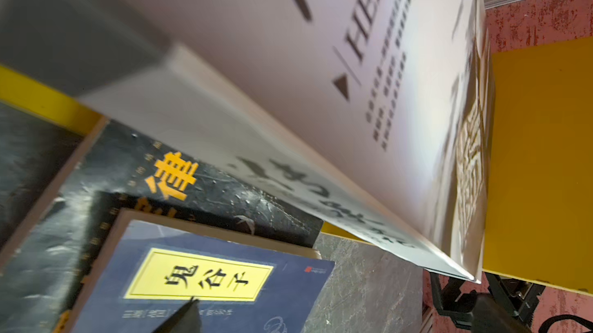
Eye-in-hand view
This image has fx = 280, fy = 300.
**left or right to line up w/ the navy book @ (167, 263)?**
left

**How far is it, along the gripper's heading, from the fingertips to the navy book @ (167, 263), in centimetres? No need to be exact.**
6

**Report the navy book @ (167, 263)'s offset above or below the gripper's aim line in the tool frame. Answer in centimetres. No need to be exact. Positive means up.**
-4

